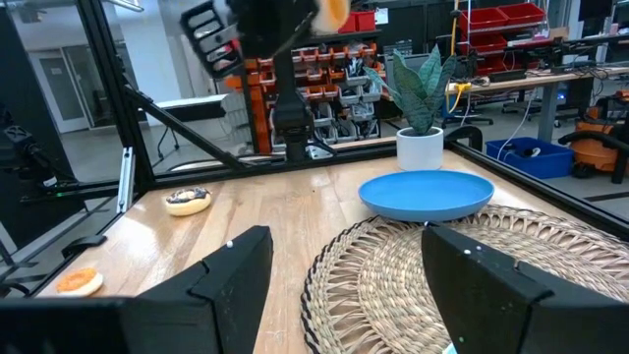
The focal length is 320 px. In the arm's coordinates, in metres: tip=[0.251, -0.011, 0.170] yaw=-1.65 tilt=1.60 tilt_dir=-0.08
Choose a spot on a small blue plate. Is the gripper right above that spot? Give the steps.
Small blue plate: pixel (416, 196)
Spot straight below the gripper: below the image
Gap right in the image ≈ 0.131 m
Gap up in the image ≈ 0.387 m
Image right, in the arm's axes = (cos(yaw), sin(yaw)) = (cos(-1.65), sin(-1.65)) = (-0.079, -0.997)
Image up, in the arm's axes = (-sin(yaw), cos(yaw)) = (0.997, -0.079)
Move = gap right × image right + gap up × image up = 0.131 × (-0.079, -0.997) + 0.387 × (0.997, -0.079) = (0.375, -0.161) m
Goal = tip + move = (0.251, -0.011) + (0.375, -0.161) = (0.626, -0.172) m
Distance to move = √(0.375² + (-0.161)²) = 0.408 m
Lined up (within 0.02 m)? 0.408 ≥ 0.02, so no
